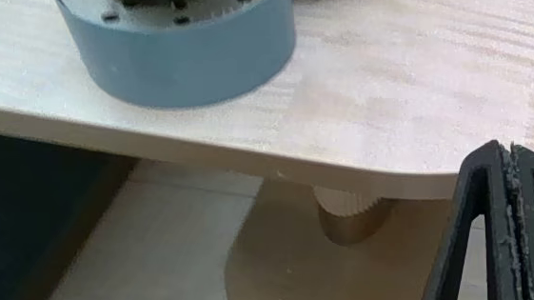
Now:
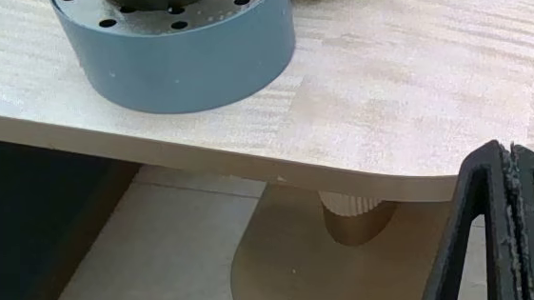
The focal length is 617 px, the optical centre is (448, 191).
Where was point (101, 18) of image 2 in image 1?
[104, 13]
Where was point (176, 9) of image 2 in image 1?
[178, 4]
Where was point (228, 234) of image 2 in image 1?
[223, 233]
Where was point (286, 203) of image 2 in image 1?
[282, 202]
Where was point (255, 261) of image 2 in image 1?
[250, 260]
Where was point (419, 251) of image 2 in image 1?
[414, 252]
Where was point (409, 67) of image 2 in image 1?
[409, 66]
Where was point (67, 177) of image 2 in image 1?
[62, 174]
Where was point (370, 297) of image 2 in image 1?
[365, 297]
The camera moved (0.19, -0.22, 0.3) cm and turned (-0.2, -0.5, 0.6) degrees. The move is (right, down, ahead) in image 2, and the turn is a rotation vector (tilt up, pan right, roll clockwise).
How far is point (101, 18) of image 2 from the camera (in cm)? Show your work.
Same point in image 1: (104, 13)
Lens distortion: small
With the camera's turn undone = (104, 13) rotated by (0.2, 0.5, -0.6) degrees = (109, 15)
Parallax in x = 109 − 101 = 8 px, too small to triangulate
Estimated depth ≈ 30.2 cm
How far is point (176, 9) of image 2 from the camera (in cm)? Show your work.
Same point in image 1: (178, 4)
Lens distortion: small
With the camera's turn undone = (178, 4) rotated by (0.2, 0.5, -0.6) degrees = (182, 5)
Parallax in x = 182 − 176 = 6 px, too small to triangulate
Estimated depth ≈ 31.3 cm
